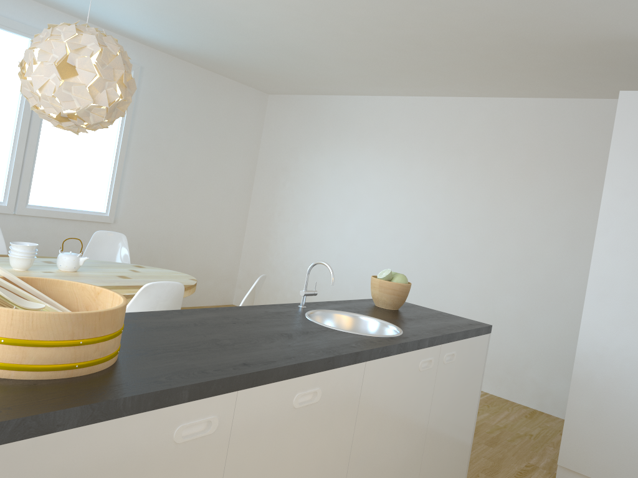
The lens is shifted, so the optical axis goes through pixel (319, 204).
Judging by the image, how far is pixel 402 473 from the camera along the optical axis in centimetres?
218

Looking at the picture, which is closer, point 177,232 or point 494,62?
point 494,62

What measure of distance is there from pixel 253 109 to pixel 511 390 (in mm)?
4245

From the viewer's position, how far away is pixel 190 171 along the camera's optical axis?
617 cm

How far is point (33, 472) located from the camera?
97cm

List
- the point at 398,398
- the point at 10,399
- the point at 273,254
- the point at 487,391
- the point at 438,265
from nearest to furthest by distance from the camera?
the point at 10,399
the point at 398,398
the point at 487,391
the point at 438,265
the point at 273,254

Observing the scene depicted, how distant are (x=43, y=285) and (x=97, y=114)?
194cm

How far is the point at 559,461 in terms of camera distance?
3330 millimetres

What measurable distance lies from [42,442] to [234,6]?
11.4ft

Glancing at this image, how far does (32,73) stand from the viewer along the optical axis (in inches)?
118

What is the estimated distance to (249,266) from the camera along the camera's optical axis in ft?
22.6

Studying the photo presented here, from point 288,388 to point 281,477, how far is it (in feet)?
0.86

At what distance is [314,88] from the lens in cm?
619

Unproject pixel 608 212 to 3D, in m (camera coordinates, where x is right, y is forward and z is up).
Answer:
(1.74, 3.32, -0.05)

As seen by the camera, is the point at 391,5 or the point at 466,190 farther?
the point at 466,190

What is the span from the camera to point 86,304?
1.45m

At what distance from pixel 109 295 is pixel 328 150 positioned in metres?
5.04

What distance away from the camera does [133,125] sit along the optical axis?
5.53 meters

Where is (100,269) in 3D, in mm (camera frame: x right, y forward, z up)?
(-1487, 3754, -443)

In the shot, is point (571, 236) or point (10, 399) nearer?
point (10, 399)

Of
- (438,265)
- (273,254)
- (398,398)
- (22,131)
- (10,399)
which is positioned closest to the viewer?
(10,399)

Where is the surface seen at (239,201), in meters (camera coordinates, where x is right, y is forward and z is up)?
(-0.98, 6.83, 0.03)

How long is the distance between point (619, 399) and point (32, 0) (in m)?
5.22
